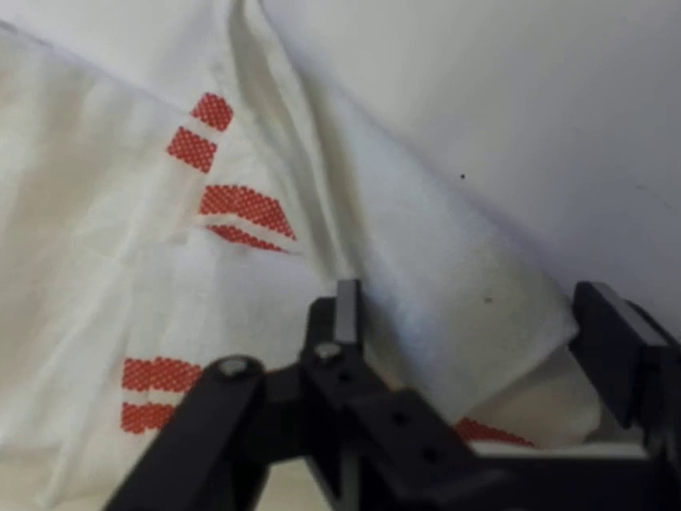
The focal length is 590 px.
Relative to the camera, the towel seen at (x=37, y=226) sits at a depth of 20.0 centimeters.
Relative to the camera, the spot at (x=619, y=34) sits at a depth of 17.9 centimeters.
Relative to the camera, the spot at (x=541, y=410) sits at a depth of 18.3 centimeters.
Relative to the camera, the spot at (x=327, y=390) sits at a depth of 11.2 centimeters.
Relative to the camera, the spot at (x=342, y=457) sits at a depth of 10.8 centimeters.
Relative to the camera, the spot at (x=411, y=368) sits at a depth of 17.6 centimeters.
